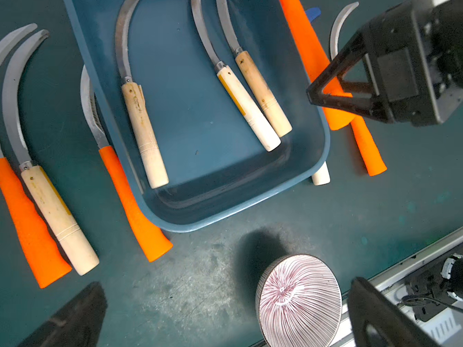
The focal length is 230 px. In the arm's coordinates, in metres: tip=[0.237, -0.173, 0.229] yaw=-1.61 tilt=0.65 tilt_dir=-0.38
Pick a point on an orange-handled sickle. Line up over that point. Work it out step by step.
Orange-handled sickle: at (155, 244)
Where the gripper would land: (178, 234)
Error right in the image ≈ -0.029 m
Error up in the image ≈ -0.007 m
Image right, in the arm's axes = (cos(yaw), sin(yaw)) = (cos(-1.61), sin(-1.61)) = (-0.039, -0.999)
Image up, in the arm's axes = (-sin(yaw), cos(yaw)) = (0.999, -0.039)
Move = error right × image right + error up × image up = -0.029 × (-0.039, -0.999) + (-0.007) × (0.999, -0.039) = (-0.006, 0.029) m
New position = tip + move = (0.237, -0.173) + (-0.006, 0.029) = (0.231, -0.144) m
Length of the move = √((-0.006)² + 0.029²) = 0.030 m
Lined up before the move (within 0.02 m)? 0.030 ≥ 0.02, so no
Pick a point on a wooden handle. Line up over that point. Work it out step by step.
Wooden handle: at (132, 91)
Where the gripper would land: (178, 234)
Error right in the image ≈ -0.062 m
Error up in the image ≈ 0.170 m
Image right, in the arm's axes = (cos(yaw), sin(yaw)) = (cos(-1.61), sin(-1.61)) = (-0.039, -0.999)
Image up, in the arm's axes = (-sin(yaw), cos(yaw)) = (0.999, -0.039)
Move = error right × image right + error up × image up = -0.062 × (-0.039, -0.999) + 0.170 × (0.999, -0.039) = (0.172, 0.055) m
New position = tip + move = (0.237, -0.173) + (0.172, 0.055) = (0.409, -0.118) m
Length of the move = √(0.172² + 0.055²) = 0.181 m
Lined up before the move (within 0.02 m)? 0.181 ≥ 0.02, so no
